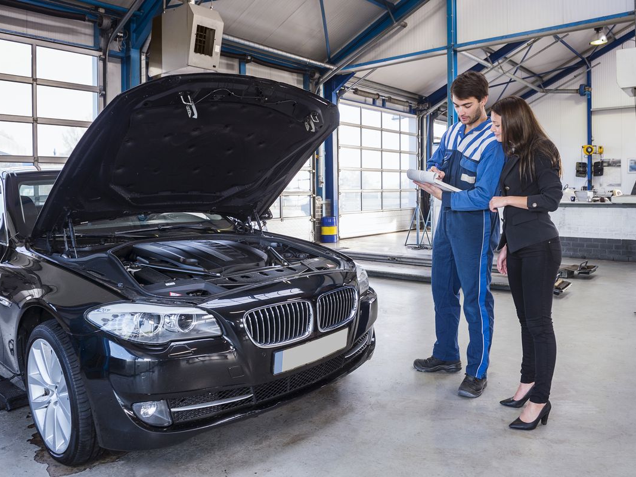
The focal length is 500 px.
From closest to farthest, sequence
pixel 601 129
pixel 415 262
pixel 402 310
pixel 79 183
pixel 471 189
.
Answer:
pixel 79 183
pixel 471 189
pixel 402 310
pixel 415 262
pixel 601 129

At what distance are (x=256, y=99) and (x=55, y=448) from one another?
156 cm

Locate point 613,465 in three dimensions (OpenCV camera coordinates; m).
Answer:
(1.06, 0.81, 1.78)

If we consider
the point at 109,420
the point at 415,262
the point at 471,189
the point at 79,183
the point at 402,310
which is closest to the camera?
the point at 109,420

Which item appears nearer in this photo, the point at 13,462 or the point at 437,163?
the point at 13,462

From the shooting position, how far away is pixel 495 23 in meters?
7.47

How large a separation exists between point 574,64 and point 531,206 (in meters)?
14.5

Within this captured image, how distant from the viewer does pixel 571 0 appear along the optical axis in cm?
694

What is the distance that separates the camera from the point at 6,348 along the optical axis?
2116 millimetres

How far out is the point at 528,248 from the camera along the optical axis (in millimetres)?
2007

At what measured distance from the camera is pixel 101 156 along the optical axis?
6.39 feet

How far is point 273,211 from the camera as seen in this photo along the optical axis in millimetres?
9756

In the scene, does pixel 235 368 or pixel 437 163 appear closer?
pixel 235 368

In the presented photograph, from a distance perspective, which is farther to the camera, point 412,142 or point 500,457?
point 412,142

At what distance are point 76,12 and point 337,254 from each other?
633 centimetres

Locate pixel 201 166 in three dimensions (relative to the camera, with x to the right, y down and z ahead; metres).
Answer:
(-0.57, -0.35, 2.47)

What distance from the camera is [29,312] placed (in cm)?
195

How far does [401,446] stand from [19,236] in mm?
1795

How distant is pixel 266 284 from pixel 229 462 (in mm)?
660

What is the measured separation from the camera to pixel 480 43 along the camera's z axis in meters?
7.64

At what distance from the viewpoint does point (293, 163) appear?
2719 millimetres

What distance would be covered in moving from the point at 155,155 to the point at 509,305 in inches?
133

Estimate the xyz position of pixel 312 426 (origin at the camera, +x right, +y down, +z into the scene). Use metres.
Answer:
(-0.02, 0.79, 2.12)
